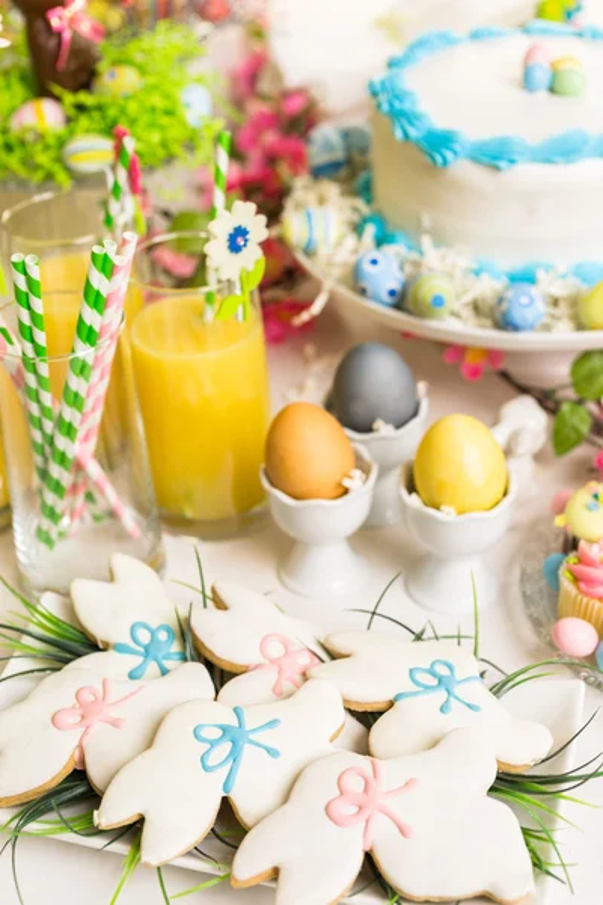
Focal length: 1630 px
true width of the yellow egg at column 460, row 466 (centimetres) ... 4.5
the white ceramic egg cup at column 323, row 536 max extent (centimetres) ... 8.1
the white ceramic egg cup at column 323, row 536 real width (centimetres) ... 5.2
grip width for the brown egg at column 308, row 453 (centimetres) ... 4.3
